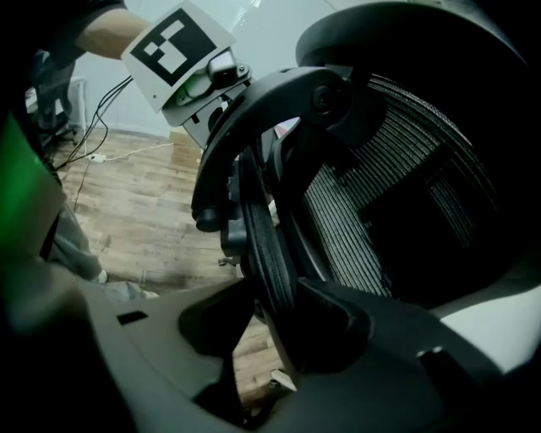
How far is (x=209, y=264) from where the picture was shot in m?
0.866

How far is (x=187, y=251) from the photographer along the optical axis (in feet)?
2.663

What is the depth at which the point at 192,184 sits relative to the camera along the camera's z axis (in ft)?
3.737

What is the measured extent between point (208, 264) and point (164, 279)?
32.7cm

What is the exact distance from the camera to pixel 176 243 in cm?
79.2

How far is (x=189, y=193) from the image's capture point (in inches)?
42.35

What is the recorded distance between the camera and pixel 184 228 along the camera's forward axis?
88.6cm

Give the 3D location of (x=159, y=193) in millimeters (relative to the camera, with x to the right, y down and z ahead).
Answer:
(-1016, -197, 891)

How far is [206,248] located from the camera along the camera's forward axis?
915mm

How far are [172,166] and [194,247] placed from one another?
0.948 m

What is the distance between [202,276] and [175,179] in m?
0.956

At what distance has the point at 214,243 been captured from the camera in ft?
3.184

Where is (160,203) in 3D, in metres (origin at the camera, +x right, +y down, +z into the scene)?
(-0.957, -0.102, 0.855)

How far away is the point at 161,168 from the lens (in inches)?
39.68

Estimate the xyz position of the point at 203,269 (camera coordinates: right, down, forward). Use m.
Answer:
(-0.519, 0.393, 0.819)
